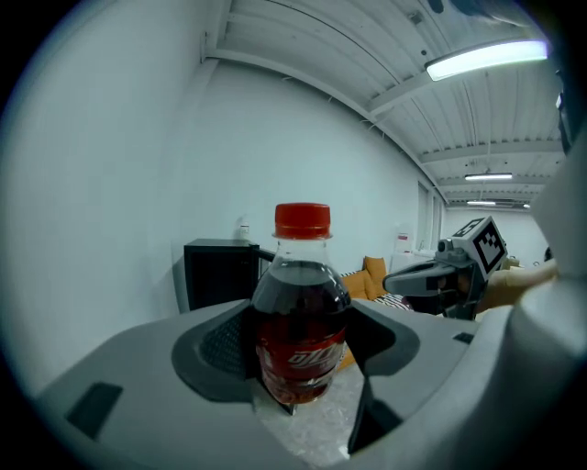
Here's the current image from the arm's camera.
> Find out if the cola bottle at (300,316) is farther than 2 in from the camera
yes
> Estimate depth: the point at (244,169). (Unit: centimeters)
About 98.8 cm.
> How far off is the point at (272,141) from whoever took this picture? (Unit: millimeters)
Estimated at 1062 mm.
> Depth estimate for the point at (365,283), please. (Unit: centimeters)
Maybe 148.0 cm.
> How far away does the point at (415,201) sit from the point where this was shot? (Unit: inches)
96.0 in from the camera.
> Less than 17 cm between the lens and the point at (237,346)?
yes
